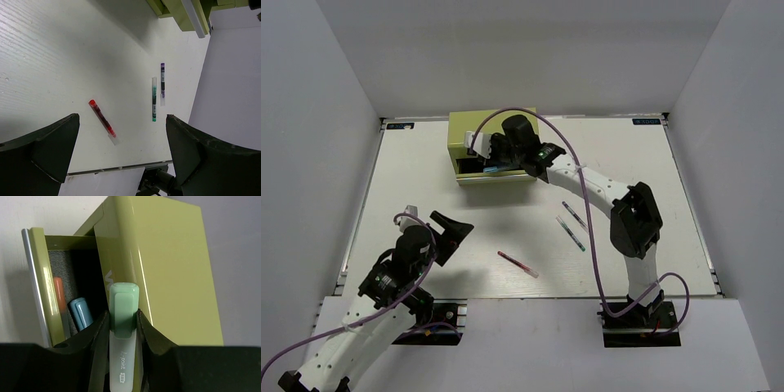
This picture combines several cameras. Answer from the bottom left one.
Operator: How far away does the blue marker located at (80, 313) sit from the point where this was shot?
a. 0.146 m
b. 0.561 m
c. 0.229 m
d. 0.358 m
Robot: c
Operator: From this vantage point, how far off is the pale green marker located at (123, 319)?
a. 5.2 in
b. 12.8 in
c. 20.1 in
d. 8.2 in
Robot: a
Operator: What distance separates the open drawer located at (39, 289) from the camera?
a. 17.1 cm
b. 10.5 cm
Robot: a
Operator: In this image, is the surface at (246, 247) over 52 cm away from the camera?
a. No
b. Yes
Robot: a
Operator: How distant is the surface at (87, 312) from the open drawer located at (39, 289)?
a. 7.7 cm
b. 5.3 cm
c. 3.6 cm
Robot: a
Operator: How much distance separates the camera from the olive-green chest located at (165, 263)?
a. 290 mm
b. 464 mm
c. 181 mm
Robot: c
